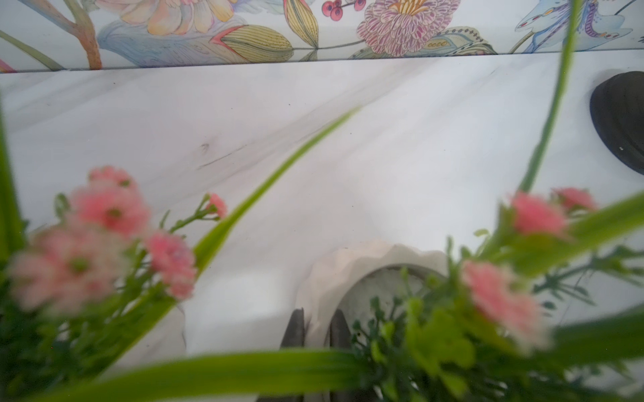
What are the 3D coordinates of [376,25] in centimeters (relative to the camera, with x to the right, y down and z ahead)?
(5.2, -14.6, 20.5)

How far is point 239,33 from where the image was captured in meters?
0.20

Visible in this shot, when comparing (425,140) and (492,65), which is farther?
(492,65)

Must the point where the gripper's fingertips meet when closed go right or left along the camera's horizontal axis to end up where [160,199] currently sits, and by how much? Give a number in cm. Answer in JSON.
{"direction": "left", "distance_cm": 11.9}

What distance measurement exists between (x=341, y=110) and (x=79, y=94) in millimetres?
219

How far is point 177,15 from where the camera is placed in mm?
176

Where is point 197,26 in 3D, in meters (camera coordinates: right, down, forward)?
(-0.100, -0.131, 0.186)

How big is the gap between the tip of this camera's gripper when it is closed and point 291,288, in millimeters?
71

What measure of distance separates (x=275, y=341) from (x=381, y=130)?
0.18 m

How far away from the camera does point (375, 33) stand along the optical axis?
212mm

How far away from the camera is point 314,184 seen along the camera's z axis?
0.18m

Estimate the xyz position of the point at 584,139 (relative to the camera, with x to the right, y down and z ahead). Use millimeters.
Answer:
(263, -52, 223)

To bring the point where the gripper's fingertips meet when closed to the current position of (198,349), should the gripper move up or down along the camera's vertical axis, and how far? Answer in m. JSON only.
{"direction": "down", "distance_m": 0.043}

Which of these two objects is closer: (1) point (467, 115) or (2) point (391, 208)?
(2) point (391, 208)

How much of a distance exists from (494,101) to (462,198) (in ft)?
0.36

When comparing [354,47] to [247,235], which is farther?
[354,47]

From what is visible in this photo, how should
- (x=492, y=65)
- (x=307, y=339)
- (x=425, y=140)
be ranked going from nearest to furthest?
1. (x=307, y=339)
2. (x=425, y=140)
3. (x=492, y=65)

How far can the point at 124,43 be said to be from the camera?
19.0cm

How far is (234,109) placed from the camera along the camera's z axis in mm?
195

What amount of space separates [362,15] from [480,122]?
14.4cm

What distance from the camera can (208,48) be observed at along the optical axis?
0.20 metres

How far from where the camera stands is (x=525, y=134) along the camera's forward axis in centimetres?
21.8

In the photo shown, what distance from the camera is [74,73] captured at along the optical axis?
0.622 ft

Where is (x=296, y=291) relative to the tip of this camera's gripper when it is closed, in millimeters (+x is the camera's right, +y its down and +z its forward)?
(-16, 14, 67)

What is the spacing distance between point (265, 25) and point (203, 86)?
73mm

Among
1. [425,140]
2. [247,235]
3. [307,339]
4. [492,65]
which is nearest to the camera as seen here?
[307,339]

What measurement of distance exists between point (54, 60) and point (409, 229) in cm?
33.2
